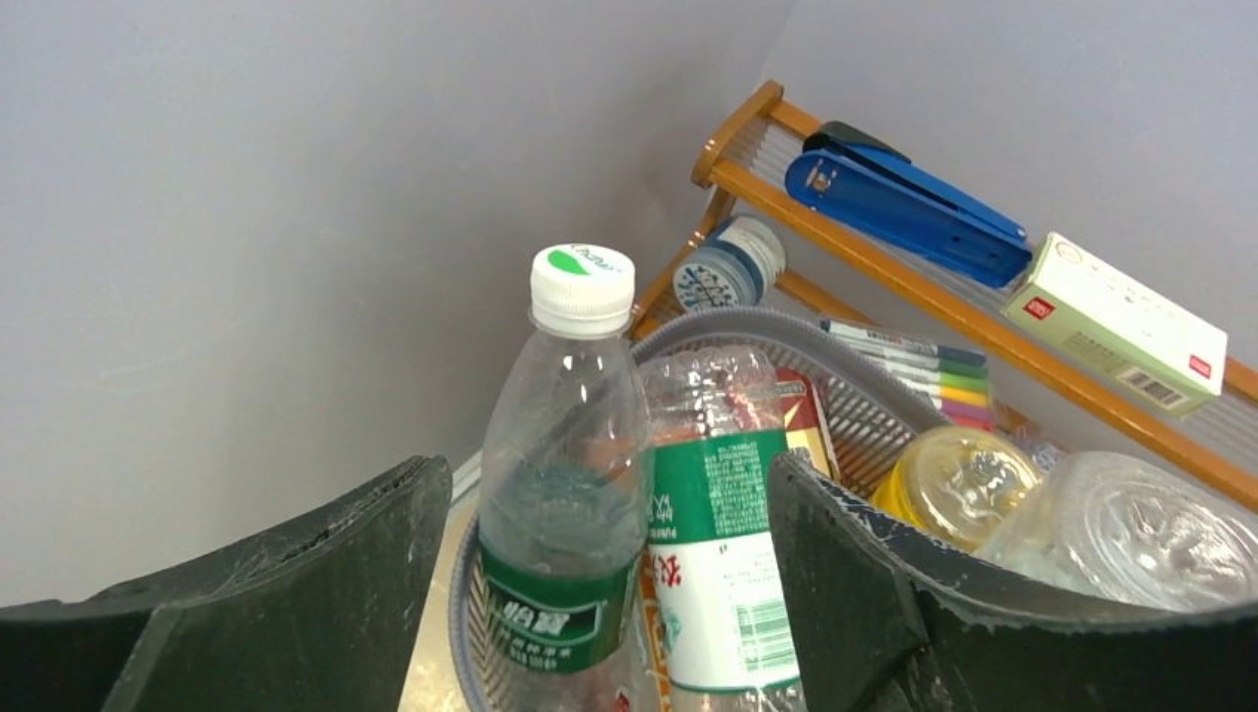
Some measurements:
Query: Relative to the camera, where is the bottle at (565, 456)? Axes are x right, y down, z forward; units are cm.
Result: (-2.5, 3.2, 22.0)
Query: With the camera at the origin and axes x right, y down, z forward, what are the coordinates of the blue stapler in cm?
Result: (13.3, -11.3, 39.1)
